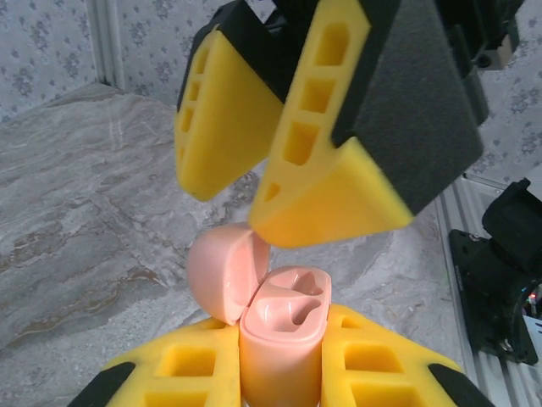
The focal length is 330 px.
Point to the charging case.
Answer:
[284, 335]

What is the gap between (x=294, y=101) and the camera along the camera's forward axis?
0.075m

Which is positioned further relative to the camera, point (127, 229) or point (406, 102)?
point (127, 229)

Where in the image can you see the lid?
(222, 271)

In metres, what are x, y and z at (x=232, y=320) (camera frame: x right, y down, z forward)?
(-0.008, 0.026, 0.073)

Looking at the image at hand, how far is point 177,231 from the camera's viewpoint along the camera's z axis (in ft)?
1.375

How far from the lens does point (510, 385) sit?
0.338m

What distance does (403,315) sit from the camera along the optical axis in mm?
380

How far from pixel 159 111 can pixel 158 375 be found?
664mm

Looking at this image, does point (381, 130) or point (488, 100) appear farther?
point (488, 100)

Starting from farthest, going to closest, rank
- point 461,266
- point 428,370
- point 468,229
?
point 468,229 → point 461,266 → point 428,370

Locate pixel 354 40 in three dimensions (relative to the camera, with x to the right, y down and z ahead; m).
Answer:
(0.017, -0.032, 0.064)

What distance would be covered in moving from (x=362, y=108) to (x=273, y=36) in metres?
0.076

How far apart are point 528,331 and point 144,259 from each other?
0.453 metres

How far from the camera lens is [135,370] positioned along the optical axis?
0.061 metres

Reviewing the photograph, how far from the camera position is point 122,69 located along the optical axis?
0.765 meters

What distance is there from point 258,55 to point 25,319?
12.82 inches

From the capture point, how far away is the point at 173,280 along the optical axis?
1.188 feet

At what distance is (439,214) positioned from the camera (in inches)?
21.83
